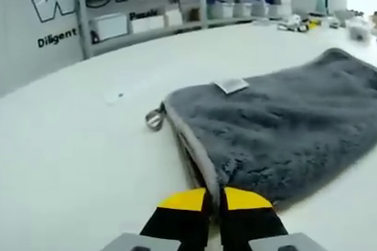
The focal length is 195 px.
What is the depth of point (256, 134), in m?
0.164
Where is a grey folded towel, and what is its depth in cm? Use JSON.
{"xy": [289, 126], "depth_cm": 17.1}
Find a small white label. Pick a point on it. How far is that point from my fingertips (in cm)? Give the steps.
Where the fingertips would meet: pixel (206, 177), depth ~ 12.4 cm
Small white label: pixel (231, 86), depth ~ 23.8 cm
Ahead = object depth - fingertip depth = 23.8 - 12.4 = 11.4 cm
Right of the fingertips ~ 3.0 cm
Down from the fingertips ~ -7.1 cm
Total distance = sqrt(ahead**2 + right**2 + down**2) = sqrt(11.4**2 + 3.0**2 + (-7.1)**2) = 13.8 cm
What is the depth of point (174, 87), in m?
0.335
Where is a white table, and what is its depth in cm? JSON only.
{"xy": [50, 168], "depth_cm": 16.0}
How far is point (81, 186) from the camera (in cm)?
14.3
